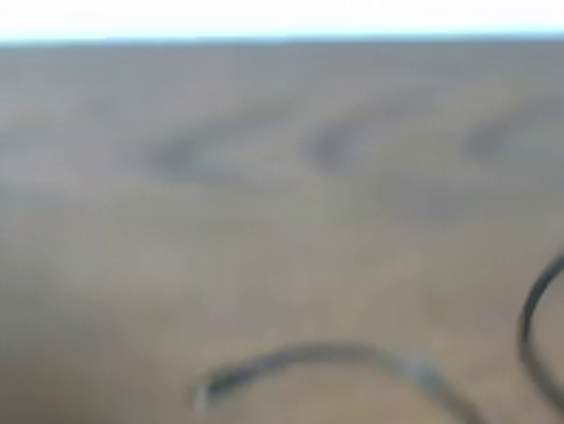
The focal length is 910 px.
Q: Need depth of the point at 324,136 from the camera.
A: It's roughly 54.6 cm from the lens.
Q: So how far away from us is the point at 326,105 in this picture?
A: Roughly 56.4 cm from the viewpoint.
Q: Quick one: the point at 467,54 or the point at 99,422, which is farther out from the camera?
A: I think the point at 467,54.
Q: What's the depth to the point at 130,237?
A: 46.7 cm or so.
